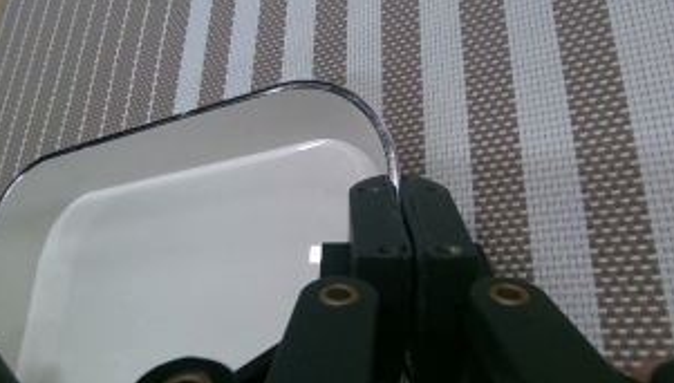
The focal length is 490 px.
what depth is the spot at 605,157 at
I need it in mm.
about 99 mm
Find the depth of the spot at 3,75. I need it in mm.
about 243 mm
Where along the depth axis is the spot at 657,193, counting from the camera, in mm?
about 93 mm
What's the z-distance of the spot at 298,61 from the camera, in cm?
about 15.0 cm
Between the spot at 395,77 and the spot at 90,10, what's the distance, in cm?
about 16.4 cm
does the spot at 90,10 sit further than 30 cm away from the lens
no
